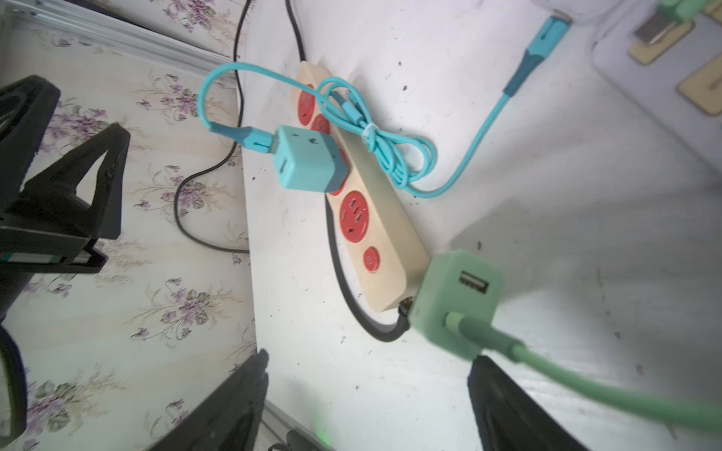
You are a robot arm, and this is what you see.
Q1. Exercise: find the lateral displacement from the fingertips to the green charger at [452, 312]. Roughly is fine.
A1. Right: 4 cm.

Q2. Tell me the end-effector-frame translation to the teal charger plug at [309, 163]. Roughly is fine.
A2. Left: 4 cm, up: 4 cm, forward: 11 cm.

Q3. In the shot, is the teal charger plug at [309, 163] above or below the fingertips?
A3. Above.

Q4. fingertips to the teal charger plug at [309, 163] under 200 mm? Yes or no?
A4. Yes.

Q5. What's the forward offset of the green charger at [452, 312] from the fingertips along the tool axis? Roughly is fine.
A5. 2 cm.

